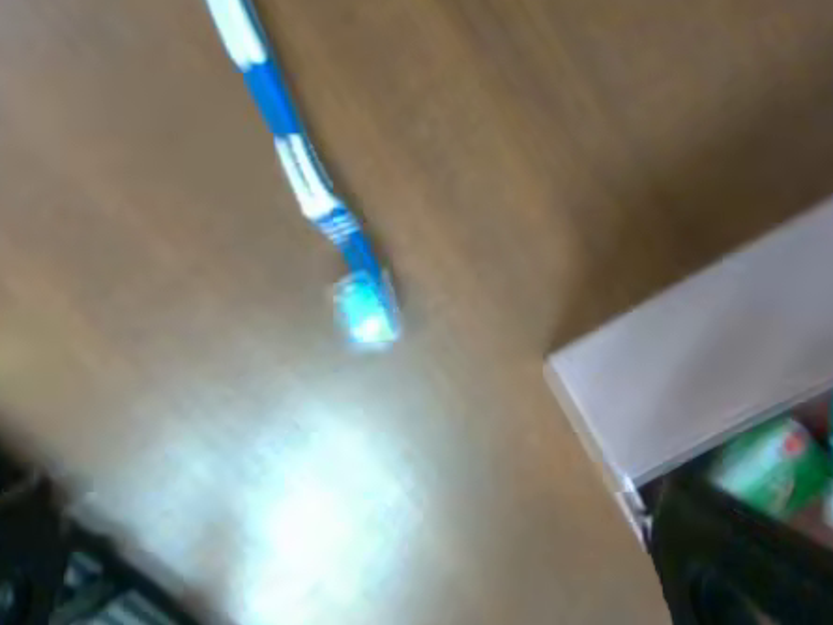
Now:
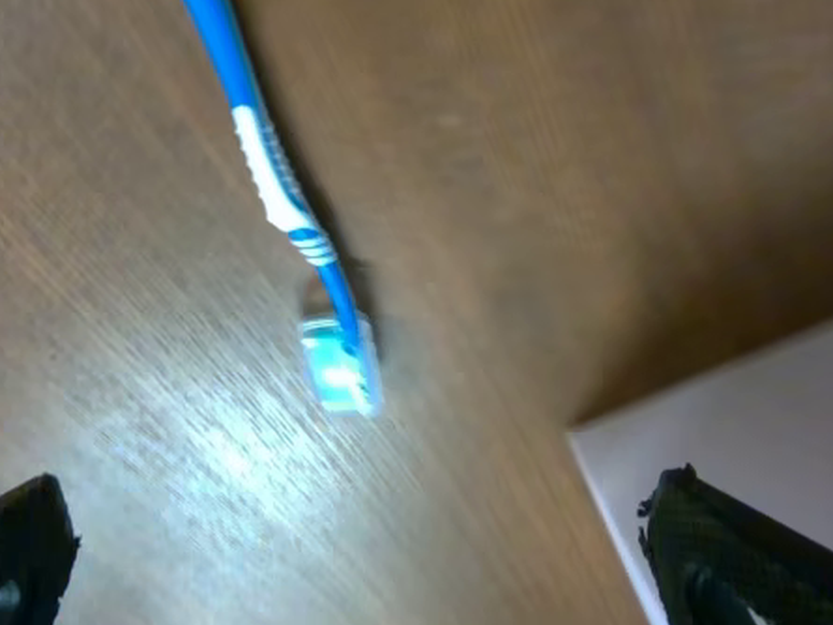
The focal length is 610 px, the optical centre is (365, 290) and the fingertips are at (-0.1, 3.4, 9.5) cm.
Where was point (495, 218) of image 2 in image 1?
[463, 195]
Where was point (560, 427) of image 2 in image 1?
[541, 351]
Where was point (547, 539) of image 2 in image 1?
[544, 449]
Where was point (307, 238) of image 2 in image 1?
[340, 215]
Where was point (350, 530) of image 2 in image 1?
[392, 448]
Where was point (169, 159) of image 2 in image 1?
[246, 174]
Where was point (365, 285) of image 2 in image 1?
[381, 248]
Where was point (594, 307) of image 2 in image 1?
[544, 254]
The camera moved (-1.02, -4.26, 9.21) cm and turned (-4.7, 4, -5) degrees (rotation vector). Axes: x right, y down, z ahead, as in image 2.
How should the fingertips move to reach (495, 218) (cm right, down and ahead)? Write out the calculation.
In image 1: (463, 195)
Lens distortion: small
Corrected for the turn = (463, 195) rotated by (4.7, -4, 5) degrees = (431, 151)
Shift in y = 151 − 218 = -67 px
Pixels from centre = 151 − 290 = -139 px
Depth = (focal length × move down − pixels from centre × move ahead) / shift = (610 × (-4.26) − (-139) × 9.21) / (-67) = (-2598.6 − (-1280.19)) / (-67) = -1318.41 / (-67) = 19.7 cm
Right of the camera = (x − centre x) × depth / focal length = (495 − 365) × 19.7 / 610 = 4.2 cm
Down from the camera = (y − centre y) × depth / focal length = (218 − 290) × 19.7 / 610 = -2.3 cm
From the fingertips = (right, down, depth) − fingertips = (4.2, -2.3, 19.7) − (-0.1, 3.4, 9.5) = (4.3, -5.7, 10.2) cm
Would closing now pinch that exact spot? no
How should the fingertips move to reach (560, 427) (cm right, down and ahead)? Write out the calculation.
In image 1: (541, 351)
Lens distortion: small
Corrected for the turn = (541, 351) rotated by (4.7, -4, 5) degrees = (491, 313)
Shift in y = 313 − 427 = -114 px
Pixels from centre = 313 − 290 = 23 px
Depth = (focal length × move down − pixels from centre × move ahead) / shift = (610 × (-4.26) − 23 × 9.21) / (-114) = (-2598.6 − 211.83) / (-114) = -2810.43 / (-114) = 24.7 cm
Right of the camera = (x − centre x) × depth / focal length = (560 − 365) × 24.7 / 610 = 7.9 cm
Down from the camera = (y − centre y) × depth / focal length = (427 − 290) × 24.7 / 610 = 5.5 cm
From the fingertips = (right, down, depth) − fingertips = (7.9, 5.5, 24.7) − (-0.1, 3.4, 9.5) = (8.0, 2.1, 15.2) cm
Would closing now pinch that exact spot? no
